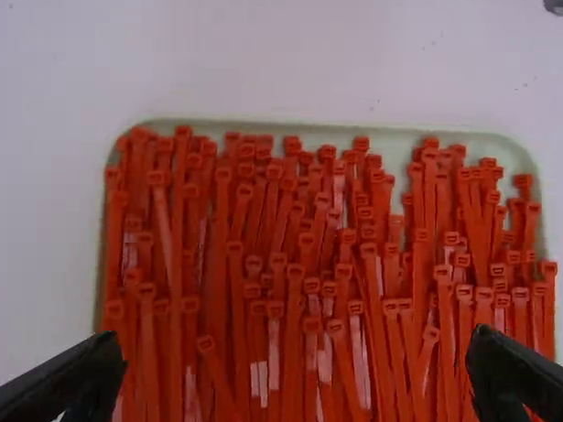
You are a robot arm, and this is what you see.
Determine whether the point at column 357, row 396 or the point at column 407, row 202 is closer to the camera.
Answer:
That's the point at column 357, row 396.
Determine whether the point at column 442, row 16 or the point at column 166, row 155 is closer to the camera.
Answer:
That's the point at column 166, row 155.
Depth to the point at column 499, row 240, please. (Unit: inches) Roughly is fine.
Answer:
8 in.
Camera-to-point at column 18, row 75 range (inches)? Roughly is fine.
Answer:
Close to 8 in.
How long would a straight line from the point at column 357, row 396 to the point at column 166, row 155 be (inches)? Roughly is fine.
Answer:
The distance is about 7 in.
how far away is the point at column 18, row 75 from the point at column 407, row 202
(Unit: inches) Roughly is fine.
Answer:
I get 10 in.
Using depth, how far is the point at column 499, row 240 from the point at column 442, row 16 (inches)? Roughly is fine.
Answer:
~6 in
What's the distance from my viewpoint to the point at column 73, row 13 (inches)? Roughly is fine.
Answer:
9 in.
